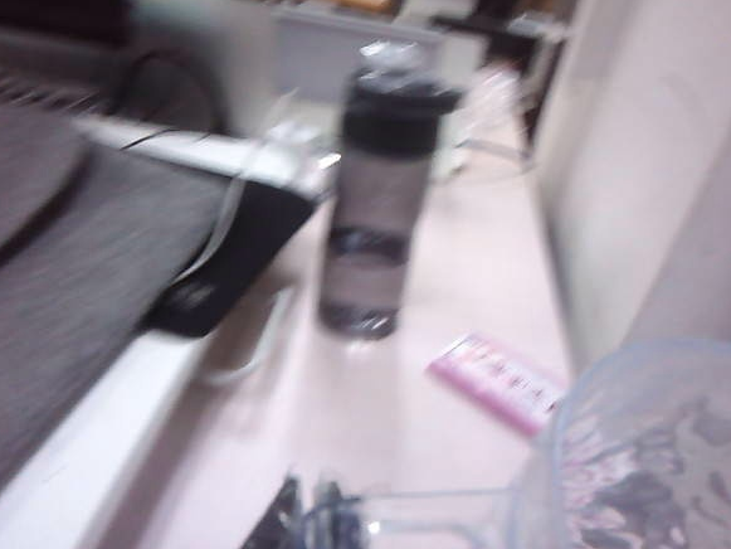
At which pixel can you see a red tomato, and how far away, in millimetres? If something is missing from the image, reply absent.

absent

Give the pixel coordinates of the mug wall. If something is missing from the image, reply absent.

absent

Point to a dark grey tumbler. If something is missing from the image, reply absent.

<383, 207>

